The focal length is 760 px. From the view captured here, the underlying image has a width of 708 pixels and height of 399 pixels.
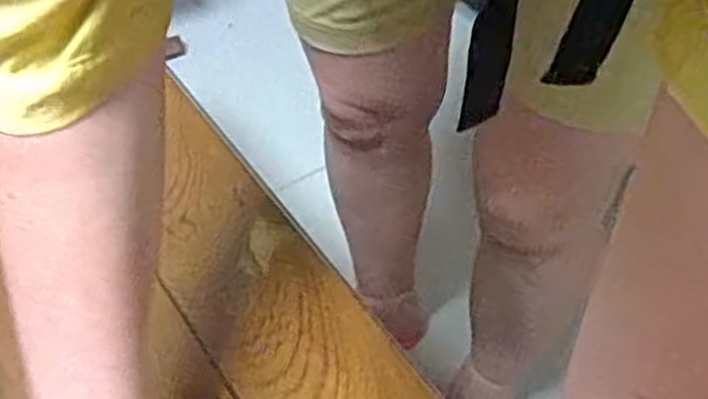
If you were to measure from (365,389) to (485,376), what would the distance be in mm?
426

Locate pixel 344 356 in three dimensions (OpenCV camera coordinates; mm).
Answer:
(-10, 102, 512)

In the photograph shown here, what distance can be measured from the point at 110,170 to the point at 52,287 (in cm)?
5.6

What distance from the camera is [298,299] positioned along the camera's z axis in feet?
1.74

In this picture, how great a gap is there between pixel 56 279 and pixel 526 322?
61.7 cm

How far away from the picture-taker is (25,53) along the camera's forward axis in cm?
27.2

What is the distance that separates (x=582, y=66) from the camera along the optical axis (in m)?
0.48

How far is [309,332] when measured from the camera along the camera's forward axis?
519 millimetres

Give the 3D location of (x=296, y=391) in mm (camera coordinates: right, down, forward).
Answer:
(-40, 122, 494)

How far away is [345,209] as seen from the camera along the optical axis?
876 millimetres

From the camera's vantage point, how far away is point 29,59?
273 millimetres

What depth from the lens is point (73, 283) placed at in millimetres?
304

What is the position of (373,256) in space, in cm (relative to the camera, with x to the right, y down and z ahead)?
(1.5, 6.4, 89.7)

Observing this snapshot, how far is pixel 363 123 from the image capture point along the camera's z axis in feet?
2.51

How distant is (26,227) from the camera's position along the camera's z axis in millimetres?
298

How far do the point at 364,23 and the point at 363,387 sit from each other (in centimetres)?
29.6
